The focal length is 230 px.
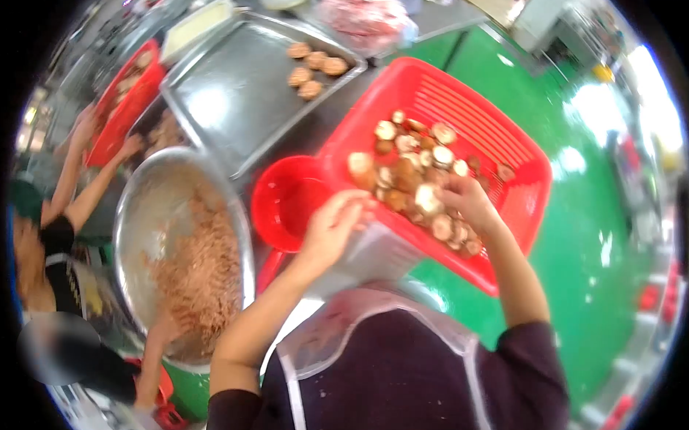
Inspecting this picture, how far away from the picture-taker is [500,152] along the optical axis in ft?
1.60

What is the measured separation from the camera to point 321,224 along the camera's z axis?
28.1 cm

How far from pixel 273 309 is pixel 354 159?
0.33 metres

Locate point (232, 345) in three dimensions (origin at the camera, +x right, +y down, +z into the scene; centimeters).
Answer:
(-15.2, 17.3, 23.7)

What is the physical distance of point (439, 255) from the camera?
0.39 meters

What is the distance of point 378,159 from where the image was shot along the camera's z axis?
1.699 ft

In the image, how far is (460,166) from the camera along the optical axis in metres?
0.49

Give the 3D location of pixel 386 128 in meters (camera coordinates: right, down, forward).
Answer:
(0.099, -0.211, 0.509)

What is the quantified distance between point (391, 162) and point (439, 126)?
7.01 inches

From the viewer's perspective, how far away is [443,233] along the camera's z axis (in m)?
0.47

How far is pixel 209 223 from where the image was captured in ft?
1.70

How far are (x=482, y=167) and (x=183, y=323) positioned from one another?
2.896 ft

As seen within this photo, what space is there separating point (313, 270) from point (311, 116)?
1.395 feet

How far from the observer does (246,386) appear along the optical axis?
0.20m

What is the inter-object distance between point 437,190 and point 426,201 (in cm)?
2.5

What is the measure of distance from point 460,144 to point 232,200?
0.56 metres

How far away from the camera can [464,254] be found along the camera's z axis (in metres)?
0.46

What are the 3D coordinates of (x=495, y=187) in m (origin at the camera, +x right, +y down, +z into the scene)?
(0.424, -0.081, 0.526)
